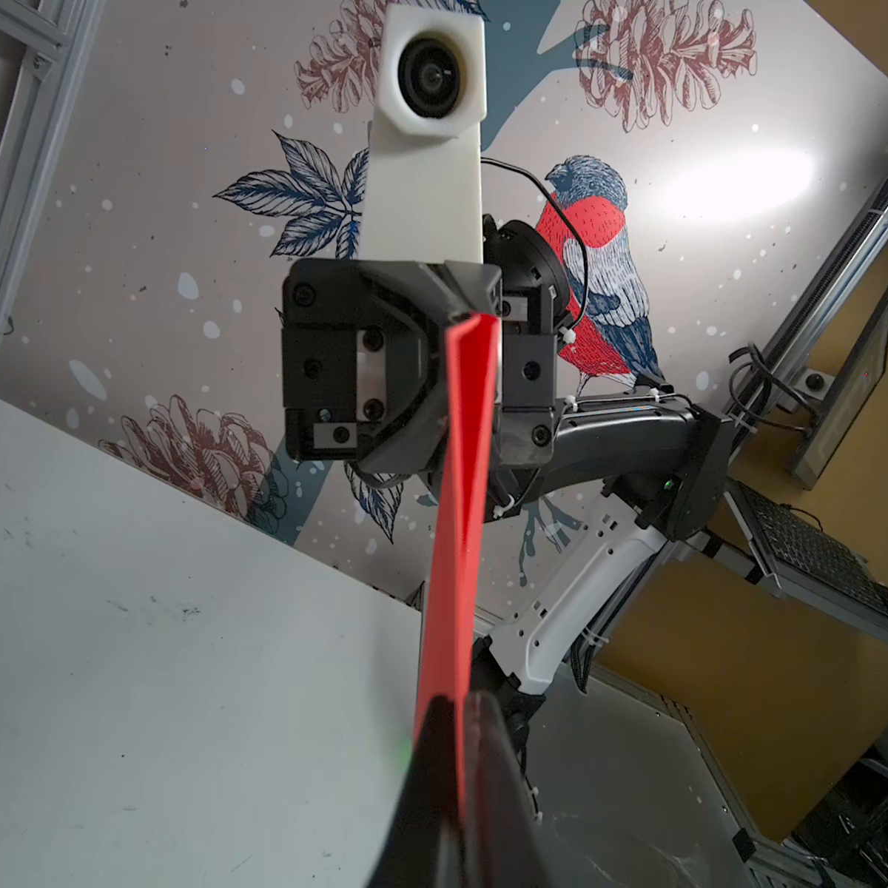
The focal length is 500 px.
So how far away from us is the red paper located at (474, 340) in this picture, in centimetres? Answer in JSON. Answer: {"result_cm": 8.3}
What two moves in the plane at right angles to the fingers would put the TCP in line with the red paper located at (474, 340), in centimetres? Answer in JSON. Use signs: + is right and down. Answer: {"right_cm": 0.1, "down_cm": -6.4}
